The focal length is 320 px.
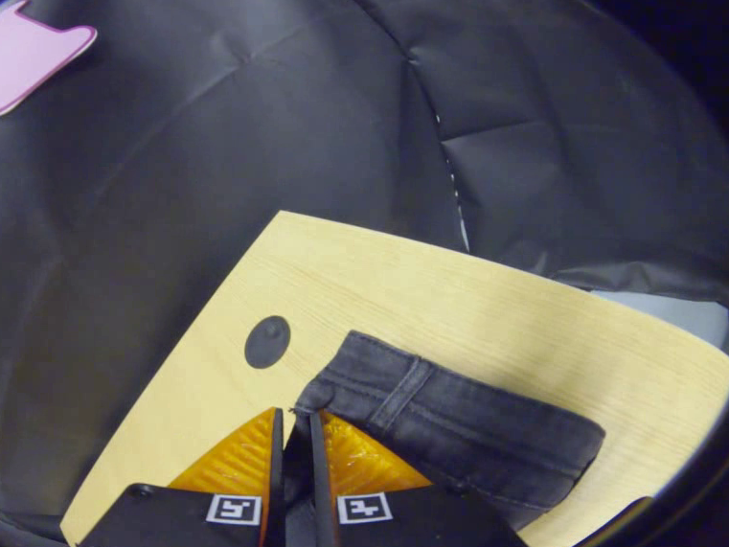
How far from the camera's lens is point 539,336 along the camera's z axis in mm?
150

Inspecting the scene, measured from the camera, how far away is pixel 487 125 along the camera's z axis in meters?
0.559

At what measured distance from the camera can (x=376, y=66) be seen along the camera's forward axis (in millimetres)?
403

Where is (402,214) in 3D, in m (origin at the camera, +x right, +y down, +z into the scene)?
(0.074, -0.123, 0.556)

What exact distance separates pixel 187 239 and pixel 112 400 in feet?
0.913

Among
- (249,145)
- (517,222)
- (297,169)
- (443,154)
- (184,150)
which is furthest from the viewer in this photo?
(517,222)

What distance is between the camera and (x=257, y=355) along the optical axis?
24.7 cm

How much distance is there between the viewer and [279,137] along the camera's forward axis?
356 mm

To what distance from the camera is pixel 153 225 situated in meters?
0.271

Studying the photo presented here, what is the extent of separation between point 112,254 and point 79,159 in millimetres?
126

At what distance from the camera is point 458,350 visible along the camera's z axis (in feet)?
0.563

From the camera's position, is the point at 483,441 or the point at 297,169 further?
the point at 297,169

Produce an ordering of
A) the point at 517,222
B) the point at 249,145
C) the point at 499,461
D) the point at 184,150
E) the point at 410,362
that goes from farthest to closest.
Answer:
the point at 517,222, the point at 249,145, the point at 184,150, the point at 410,362, the point at 499,461

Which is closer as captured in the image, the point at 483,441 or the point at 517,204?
the point at 483,441

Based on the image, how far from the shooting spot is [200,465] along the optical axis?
7.0 centimetres

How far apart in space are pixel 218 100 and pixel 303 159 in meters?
0.148

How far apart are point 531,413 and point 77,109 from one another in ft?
1.442

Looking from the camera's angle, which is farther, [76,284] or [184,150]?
[184,150]

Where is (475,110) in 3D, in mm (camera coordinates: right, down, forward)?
(255, -381, 533)

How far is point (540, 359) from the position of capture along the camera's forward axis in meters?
0.142

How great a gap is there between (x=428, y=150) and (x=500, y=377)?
548 millimetres

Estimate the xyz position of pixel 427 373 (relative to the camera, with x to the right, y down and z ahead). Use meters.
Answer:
(0.034, 0.055, 0.145)

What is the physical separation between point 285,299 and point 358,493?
226 mm
